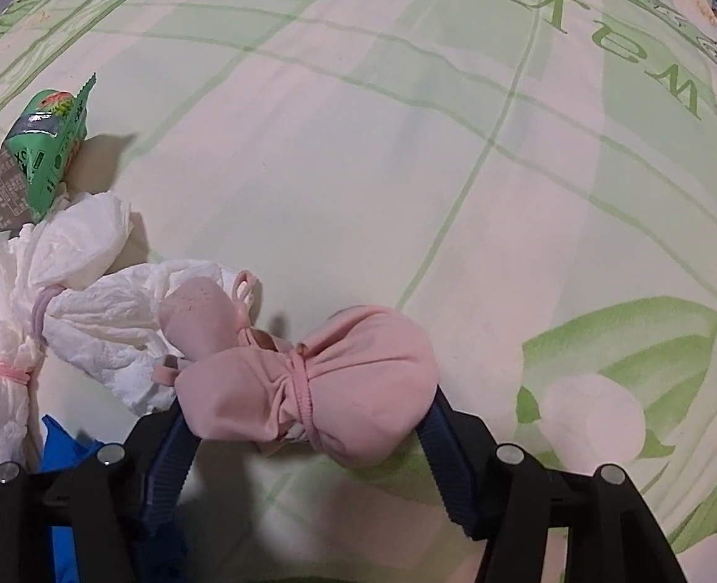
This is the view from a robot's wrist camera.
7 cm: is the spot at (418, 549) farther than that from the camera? Yep
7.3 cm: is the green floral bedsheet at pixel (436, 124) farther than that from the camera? Yep
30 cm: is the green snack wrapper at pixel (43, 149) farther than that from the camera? Nope
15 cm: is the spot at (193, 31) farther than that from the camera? Yep
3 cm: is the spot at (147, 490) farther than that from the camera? Yep
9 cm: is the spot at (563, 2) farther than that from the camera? Yep
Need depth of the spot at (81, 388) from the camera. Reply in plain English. 11.9 cm or so.
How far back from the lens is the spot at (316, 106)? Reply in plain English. Roughly 16.8 cm.
